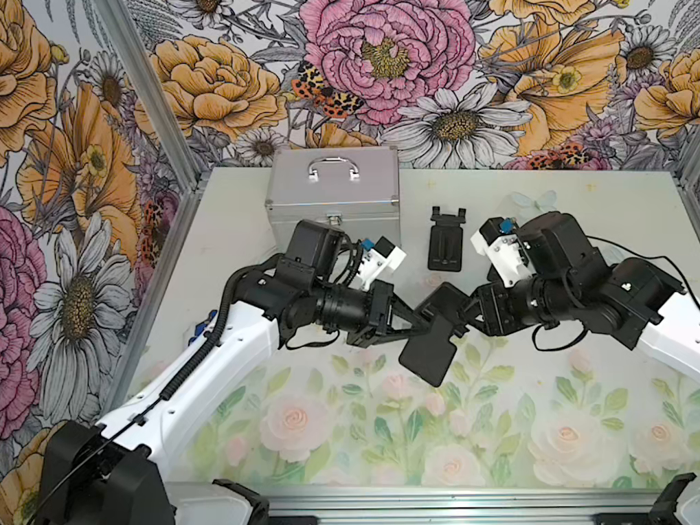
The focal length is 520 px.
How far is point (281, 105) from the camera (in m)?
1.125
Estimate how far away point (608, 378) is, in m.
0.916
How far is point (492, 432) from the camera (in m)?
0.862
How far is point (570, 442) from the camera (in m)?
0.857
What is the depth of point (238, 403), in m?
0.892
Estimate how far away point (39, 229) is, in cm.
77.8
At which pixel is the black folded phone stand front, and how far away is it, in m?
(446, 238), 1.029 m
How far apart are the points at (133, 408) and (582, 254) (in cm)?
45.8
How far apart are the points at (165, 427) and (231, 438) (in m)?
0.461
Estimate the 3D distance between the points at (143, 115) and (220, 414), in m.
0.627
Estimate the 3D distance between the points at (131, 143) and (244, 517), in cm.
74.3
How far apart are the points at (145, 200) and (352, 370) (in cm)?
56.8
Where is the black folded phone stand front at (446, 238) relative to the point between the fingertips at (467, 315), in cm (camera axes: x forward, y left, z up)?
28.6, 1.6, 9.9
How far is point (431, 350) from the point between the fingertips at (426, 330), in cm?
2.9
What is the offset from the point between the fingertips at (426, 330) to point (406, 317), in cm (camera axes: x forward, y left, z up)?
-0.7, 2.9, 1.8
